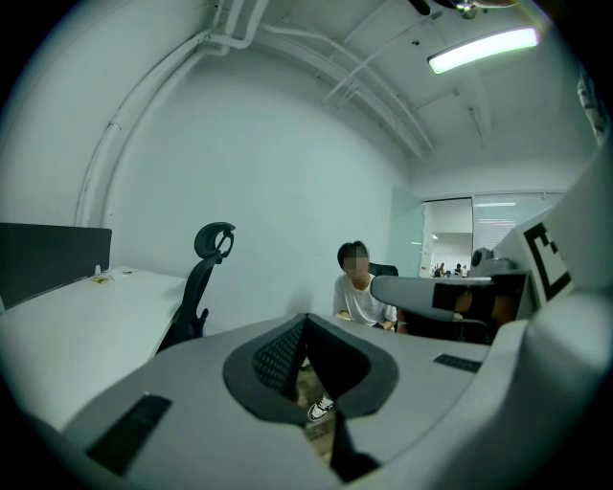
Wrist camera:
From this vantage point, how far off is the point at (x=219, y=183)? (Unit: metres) 0.95 m
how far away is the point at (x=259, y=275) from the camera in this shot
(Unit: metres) 1.17 m
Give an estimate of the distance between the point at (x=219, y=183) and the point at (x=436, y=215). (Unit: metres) 4.32 m
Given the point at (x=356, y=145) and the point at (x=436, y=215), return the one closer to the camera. The point at (x=356, y=145)
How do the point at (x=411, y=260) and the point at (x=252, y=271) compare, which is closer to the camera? The point at (x=252, y=271)
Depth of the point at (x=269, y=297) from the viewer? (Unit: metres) 1.23 m
